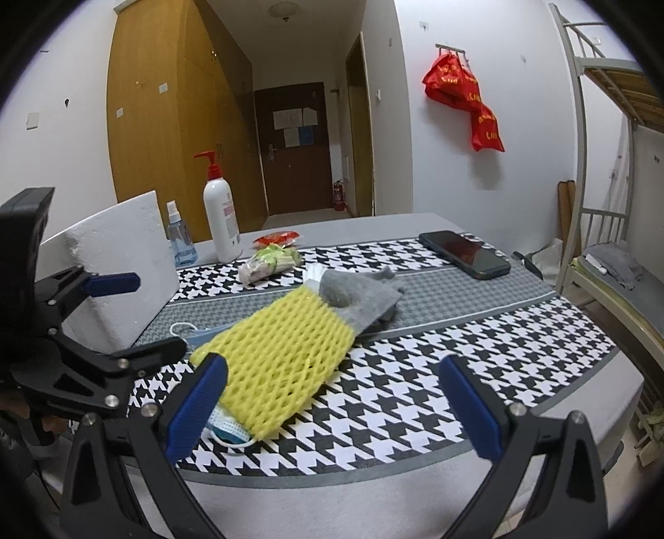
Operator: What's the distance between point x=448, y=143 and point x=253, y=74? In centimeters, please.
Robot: 338.1 cm
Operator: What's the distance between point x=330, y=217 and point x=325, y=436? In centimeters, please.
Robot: 343.9 cm
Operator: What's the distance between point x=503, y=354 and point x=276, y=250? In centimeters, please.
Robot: 32.0 cm
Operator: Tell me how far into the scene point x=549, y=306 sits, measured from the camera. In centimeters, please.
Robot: 23.1 cm
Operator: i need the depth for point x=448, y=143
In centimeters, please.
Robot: 115.8 cm
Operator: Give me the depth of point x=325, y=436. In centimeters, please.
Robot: 14.8 cm
